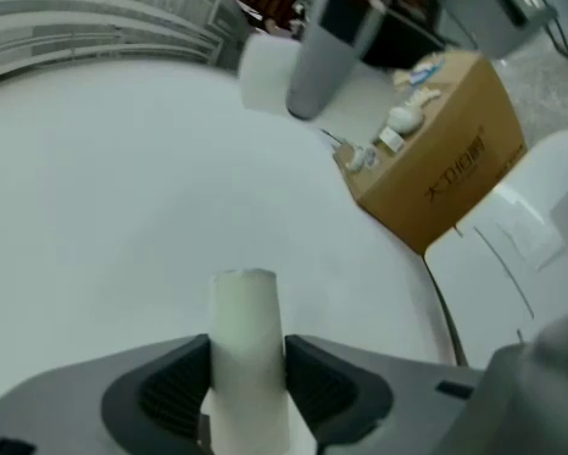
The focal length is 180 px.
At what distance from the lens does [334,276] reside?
35.6cm

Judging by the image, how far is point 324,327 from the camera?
0.27 m

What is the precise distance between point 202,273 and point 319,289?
200 mm

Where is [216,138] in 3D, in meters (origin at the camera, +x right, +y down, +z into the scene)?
(-0.179, -0.252, 0.466)

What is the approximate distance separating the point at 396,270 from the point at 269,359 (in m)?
0.55

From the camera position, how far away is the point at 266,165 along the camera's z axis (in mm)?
495

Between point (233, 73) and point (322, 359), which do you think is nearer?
point (322, 359)

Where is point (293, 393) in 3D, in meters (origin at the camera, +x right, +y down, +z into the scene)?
(0.009, 0.091, 0.080)

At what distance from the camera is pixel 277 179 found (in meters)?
0.47

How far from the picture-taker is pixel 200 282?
8.22 inches

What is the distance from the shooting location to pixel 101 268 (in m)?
0.14

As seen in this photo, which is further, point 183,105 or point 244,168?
point 183,105

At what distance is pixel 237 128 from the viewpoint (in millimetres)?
572

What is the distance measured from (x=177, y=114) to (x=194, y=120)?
0.198 ft

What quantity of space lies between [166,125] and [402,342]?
0.78 meters

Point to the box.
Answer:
(446,165)

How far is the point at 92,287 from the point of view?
12.7 centimetres

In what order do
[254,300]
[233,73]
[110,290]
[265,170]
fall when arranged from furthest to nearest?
[233,73]
[265,170]
[110,290]
[254,300]
